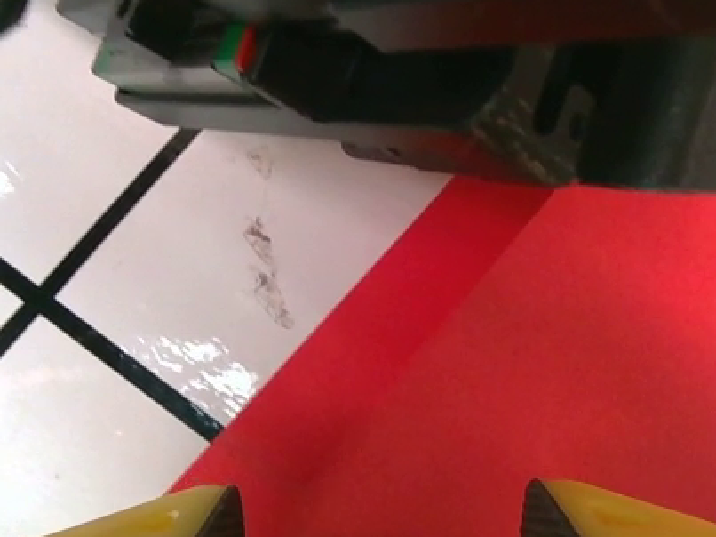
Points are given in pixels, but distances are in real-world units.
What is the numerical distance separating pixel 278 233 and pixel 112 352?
0.132 feet

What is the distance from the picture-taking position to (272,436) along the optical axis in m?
0.14

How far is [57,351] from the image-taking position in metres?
0.14

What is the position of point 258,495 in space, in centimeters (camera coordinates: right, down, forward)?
(-1.8, 4.2, 13.1)

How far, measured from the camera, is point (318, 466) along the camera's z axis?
0.437 ft

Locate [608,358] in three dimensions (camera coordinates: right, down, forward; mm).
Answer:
(52, 19, 144)

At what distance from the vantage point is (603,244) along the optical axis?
0.15 metres

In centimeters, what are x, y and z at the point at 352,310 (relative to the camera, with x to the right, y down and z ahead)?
(-0.1, 0.9, 14.4)

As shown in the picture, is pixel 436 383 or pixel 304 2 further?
pixel 436 383

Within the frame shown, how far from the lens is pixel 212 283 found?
0.14 meters

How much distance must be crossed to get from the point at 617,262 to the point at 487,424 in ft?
0.15

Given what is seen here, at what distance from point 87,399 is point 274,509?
0.04 metres

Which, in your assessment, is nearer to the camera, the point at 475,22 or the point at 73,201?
the point at 475,22

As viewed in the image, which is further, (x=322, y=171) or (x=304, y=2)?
(x=322, y=171)

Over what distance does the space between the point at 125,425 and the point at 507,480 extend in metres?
0.07

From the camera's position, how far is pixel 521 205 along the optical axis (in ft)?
0.50

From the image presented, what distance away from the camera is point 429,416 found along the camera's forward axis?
0.449 ft

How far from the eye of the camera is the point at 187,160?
14.9cm

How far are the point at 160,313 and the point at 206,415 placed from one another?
0.02 metres

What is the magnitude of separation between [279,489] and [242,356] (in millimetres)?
27

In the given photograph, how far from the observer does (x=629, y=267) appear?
0.15 meters
